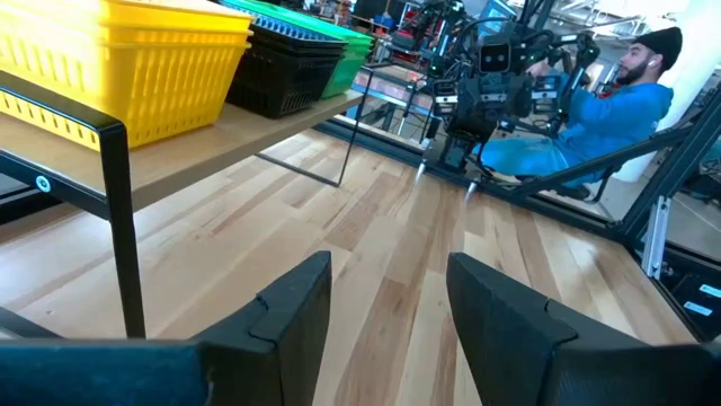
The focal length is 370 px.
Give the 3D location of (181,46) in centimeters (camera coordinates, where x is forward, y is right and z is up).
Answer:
(17.8, -8.9, 7.9)

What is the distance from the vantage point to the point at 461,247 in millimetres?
517

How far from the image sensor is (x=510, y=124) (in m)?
0.59

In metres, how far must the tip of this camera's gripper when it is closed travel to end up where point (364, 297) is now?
0.27

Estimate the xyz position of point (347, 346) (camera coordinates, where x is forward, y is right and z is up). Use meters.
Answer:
(0.307, -0.013, -0.118)

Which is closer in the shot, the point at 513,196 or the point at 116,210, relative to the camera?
the point at 116,210

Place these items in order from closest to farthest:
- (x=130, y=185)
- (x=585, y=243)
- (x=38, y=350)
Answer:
1. (x=38, y=350)
2. (x=130, y=185)
3. (x=585, y=243)

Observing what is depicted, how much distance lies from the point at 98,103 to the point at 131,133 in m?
0.02

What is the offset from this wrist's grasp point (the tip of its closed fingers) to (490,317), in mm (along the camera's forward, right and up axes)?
(-30, 18, -5)

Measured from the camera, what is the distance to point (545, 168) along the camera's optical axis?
722mm

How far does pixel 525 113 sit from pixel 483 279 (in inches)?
22.12

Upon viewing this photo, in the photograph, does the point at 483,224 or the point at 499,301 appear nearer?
the point at 499,301

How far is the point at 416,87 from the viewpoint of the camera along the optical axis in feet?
6.16

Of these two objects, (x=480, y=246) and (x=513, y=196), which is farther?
(x=513, y=196)

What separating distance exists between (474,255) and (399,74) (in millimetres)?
1721

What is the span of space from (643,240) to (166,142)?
81.2 centimetres

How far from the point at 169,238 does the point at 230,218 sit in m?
0.07

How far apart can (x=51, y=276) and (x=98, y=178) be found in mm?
196

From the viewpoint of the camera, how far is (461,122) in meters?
0.72

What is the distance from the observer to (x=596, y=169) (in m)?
0.68

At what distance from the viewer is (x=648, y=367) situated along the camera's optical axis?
0.139 feet

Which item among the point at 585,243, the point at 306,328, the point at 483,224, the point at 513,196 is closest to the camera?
the point at 306,328

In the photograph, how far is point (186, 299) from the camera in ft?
0.99

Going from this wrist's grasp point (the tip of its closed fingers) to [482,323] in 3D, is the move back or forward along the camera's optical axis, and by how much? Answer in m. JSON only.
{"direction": "back", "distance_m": 0.027}

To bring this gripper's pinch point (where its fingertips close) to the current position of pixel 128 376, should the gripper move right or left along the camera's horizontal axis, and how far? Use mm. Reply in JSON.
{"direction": "left", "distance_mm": 32}

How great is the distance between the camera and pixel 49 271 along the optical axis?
11.32 inches

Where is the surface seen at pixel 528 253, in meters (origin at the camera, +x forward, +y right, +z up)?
(0.565, 0.257, -0.072)
